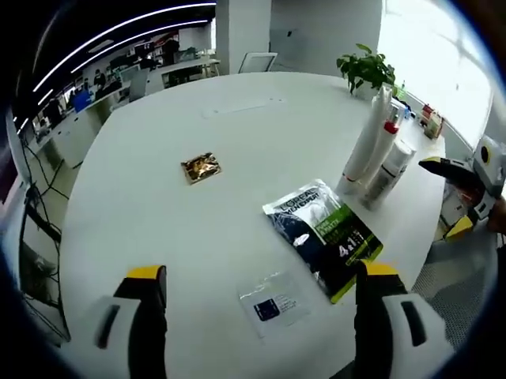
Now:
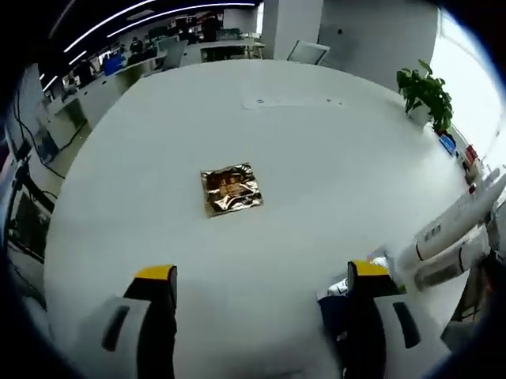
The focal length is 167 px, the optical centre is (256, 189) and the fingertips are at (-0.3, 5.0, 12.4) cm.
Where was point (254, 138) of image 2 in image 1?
[213, 136]
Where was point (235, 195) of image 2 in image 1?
[203, 170]
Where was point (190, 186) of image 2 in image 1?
[174, 171]
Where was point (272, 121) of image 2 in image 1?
[226, 123]
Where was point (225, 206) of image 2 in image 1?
[198, 176]
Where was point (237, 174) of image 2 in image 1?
[204, 158]
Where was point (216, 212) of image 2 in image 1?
[193, 180]
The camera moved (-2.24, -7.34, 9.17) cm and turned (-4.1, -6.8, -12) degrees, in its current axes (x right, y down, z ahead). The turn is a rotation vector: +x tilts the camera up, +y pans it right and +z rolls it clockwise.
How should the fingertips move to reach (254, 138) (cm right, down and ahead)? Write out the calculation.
Match in image 1: (213, 136)
Lens distortion: too large to triangulate
Depth ≈ 25.2 cm
Right of the camera ≈ -0.3 cm
Down from the camera ≈ -7.9 cm
Offset = (right, down, depth) - fingertips = (-0.3, -7.9, 25.2) - (-0.3, 5.0, 12.4) = (0.0, -12.9, 12.8) cm
Between the fingers? no
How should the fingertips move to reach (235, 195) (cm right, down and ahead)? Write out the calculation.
Match in image 1: (203, 170)
Lens distortion: small
Without the rotation = (203, 170) rotated by (4.1, 6.8, 12) degrees = (230, 150)
Parallax in y = 150 - 195 = -45 px
Pixels from centre = 150 - 189 = -39 px
Depth = (focal length · move down - pixels from centre · move ahead) / parallax = (167 · (-7.34) - (-39) · 9.17) / (-45) = (-1225.78 - (-357.63)) / (-45) = -868.15 / (-45) = 19.3 cm
Right of the camera = (x - centre x) · depth / focal length = (235 - 256) · 19.3 / 167 = -2.4 cm
Down from the camera = (y - centre y) · depth / focal length = (195 - 189) · 19.3 / 167 = 0.7 cm
Offset = (right, down, depth) - fingertips = (-2.4, 0.7, 19.3) - (-0.3, 5.0, 12.4) = (-2.1, -4.3, 6.9) cm
Between the fingers? no
